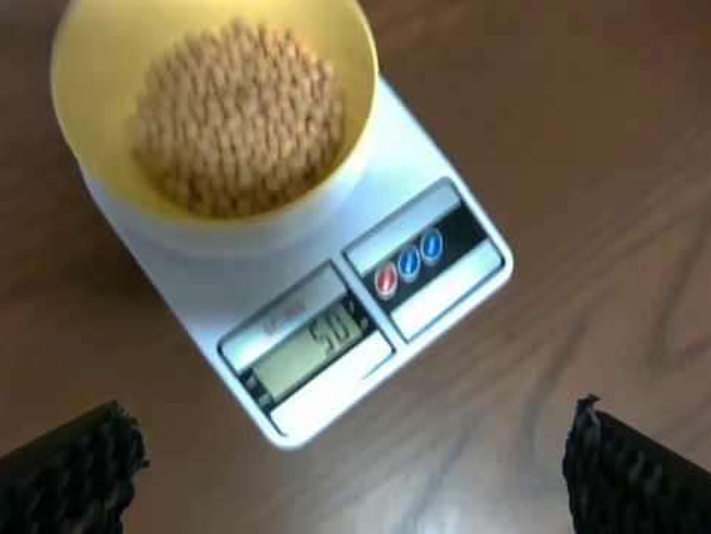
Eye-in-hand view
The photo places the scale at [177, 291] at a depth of 8.8 inches.
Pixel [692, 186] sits 11.1 inches from the camera.
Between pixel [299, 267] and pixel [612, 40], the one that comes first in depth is pixel [299, 267].
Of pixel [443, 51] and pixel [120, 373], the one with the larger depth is pixel [443, 51].
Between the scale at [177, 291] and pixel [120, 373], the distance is 2.1 inches.
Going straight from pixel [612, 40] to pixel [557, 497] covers 10.5 inches.
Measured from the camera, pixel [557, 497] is 9.6 inches away.
